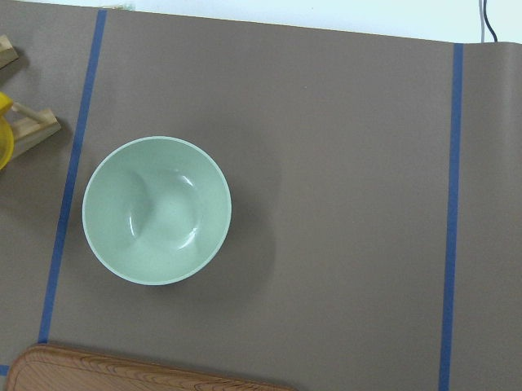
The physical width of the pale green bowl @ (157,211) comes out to 13 centimeters.
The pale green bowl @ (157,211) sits 39 centimeters from the camera.
